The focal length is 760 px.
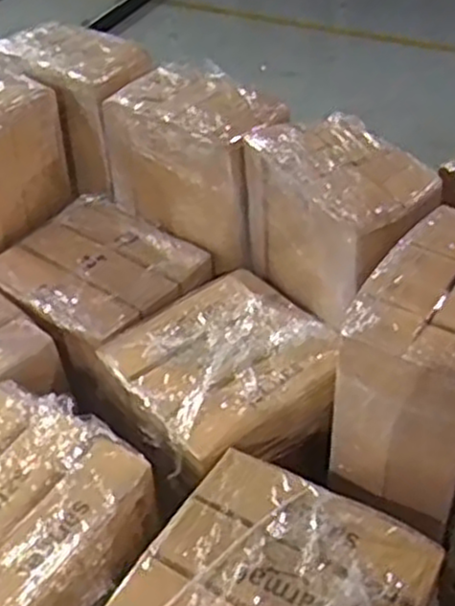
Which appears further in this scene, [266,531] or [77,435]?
[77,435]

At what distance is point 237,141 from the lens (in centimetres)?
171.8

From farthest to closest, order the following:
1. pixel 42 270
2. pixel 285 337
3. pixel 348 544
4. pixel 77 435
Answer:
pixel 42 270 → pixel 285 337 → pixel 77 435 → pixel 348 544

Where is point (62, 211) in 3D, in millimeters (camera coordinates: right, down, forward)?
(-434, -243, 2019)

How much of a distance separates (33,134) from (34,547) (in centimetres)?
101.9

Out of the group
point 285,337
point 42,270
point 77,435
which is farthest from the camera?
point 42,270

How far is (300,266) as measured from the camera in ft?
5.448

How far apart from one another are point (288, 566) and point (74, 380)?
27.94 inches

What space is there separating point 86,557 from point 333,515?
400 mm

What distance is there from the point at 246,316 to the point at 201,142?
15.41 inches

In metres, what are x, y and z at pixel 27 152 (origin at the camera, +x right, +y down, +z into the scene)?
(-0.479, -0.361, 1.833)

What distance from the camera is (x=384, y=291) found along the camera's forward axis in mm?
1226

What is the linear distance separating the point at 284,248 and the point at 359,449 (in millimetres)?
540

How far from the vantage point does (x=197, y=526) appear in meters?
1.245

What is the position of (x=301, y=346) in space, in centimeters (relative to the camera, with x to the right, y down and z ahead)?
(15.0, 8.7, 154.2)

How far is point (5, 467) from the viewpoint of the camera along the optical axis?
4.428 ft

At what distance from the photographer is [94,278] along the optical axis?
1.762m

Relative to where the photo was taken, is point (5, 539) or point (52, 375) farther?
point (52, 375)

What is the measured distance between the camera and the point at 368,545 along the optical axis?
3.916 feet

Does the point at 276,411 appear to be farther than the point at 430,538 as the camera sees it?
Yes

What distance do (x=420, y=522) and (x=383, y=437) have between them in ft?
0.528

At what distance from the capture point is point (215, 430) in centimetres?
140.5

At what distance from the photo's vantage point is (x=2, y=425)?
1.430 m
